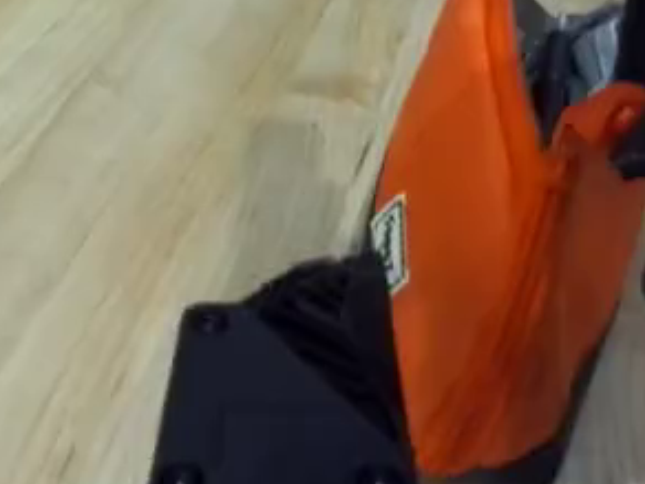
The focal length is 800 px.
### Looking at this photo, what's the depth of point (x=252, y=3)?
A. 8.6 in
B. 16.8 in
B

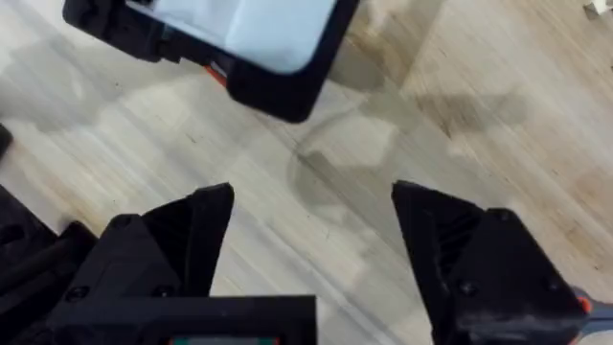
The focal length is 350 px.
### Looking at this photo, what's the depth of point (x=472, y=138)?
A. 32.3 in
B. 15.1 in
B

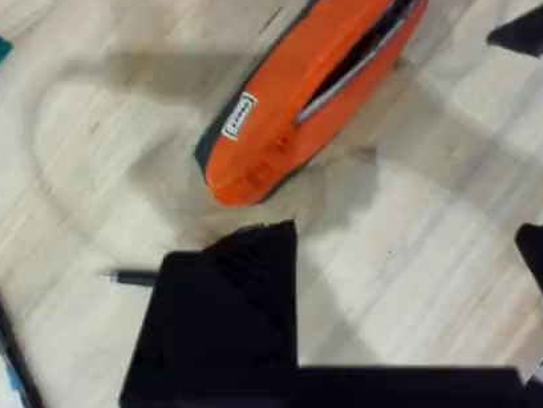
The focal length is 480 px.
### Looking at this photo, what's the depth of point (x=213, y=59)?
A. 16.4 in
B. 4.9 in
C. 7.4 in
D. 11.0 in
A

